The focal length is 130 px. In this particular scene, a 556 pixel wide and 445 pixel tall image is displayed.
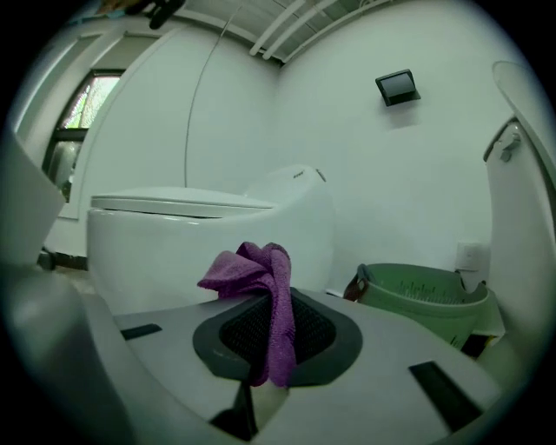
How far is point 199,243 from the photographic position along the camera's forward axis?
144 millimetres

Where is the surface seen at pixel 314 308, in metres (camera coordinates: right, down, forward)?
(0.022, 0.053, 0.072)

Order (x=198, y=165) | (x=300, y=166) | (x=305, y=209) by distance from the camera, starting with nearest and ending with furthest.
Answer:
(x=305, y=209) → (x=300, y=166) → (x=198, y=165)

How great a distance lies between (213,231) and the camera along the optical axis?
0.505 ft

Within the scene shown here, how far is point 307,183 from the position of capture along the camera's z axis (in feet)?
1.006

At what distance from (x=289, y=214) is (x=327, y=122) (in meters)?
0.771

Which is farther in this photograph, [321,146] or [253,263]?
[321,146]

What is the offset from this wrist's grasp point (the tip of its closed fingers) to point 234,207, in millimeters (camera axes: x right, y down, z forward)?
(-57, -77, 74)

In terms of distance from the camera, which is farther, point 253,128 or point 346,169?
point 253,128

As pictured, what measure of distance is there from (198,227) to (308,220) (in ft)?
0.650

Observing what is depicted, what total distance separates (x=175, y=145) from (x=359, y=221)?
1233mm

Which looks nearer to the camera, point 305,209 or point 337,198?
point 305,209

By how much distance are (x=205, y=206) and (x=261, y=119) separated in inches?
55.34

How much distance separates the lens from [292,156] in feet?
2.928

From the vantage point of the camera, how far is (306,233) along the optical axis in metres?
0.257

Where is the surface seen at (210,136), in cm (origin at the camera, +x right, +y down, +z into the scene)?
(-53.9, -69.2, 85.0)

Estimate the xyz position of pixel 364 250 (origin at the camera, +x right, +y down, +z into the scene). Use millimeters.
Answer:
(359, 113, 489)

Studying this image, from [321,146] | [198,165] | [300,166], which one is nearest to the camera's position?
[300,166]

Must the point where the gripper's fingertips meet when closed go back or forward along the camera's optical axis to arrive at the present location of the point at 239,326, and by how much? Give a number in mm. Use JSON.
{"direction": "back", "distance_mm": 44}

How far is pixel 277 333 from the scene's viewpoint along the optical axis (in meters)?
0.080

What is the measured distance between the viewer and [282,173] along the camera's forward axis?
458 millimetres

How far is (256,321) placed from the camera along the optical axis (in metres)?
0.078

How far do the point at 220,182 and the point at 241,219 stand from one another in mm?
908

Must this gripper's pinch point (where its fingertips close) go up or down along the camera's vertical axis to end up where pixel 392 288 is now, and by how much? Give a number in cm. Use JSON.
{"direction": "down", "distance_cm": 16.5}

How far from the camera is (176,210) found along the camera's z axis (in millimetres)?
134

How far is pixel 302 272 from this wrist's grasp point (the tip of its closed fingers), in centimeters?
16.1

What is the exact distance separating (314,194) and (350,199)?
36.5cm
